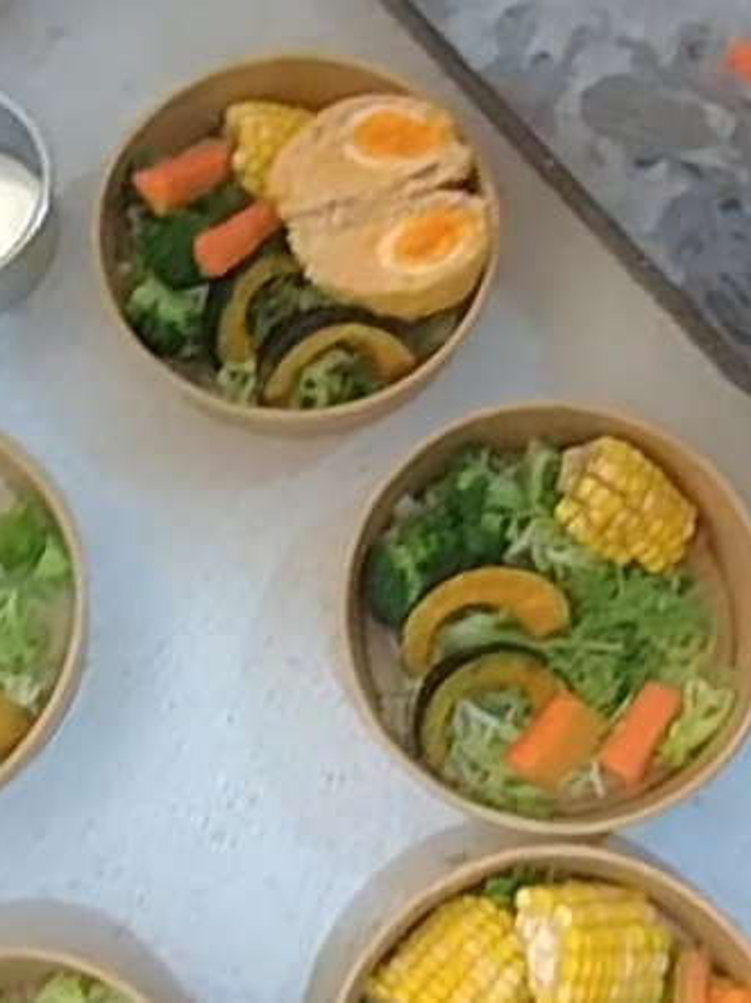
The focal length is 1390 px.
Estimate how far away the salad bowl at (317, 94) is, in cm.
62.1
